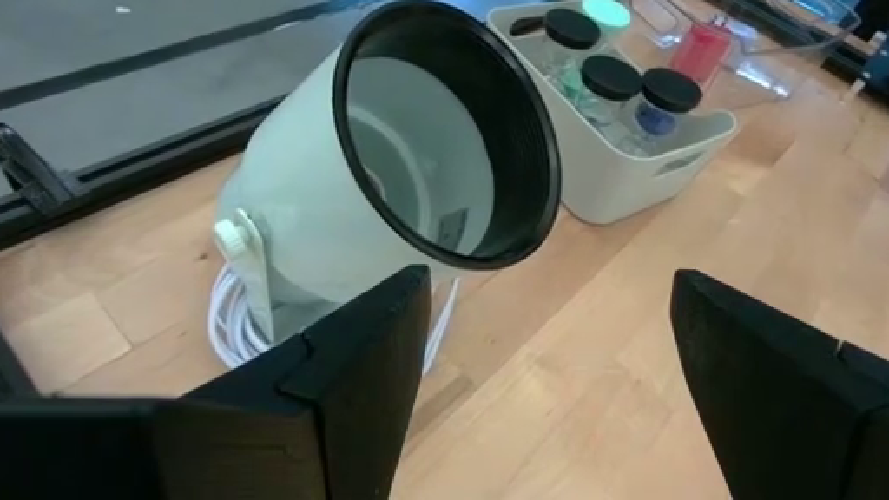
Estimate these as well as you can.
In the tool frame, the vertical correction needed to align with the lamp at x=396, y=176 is 1.6 inches down.
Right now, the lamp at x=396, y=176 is 8.2 inches from the gripper tips.
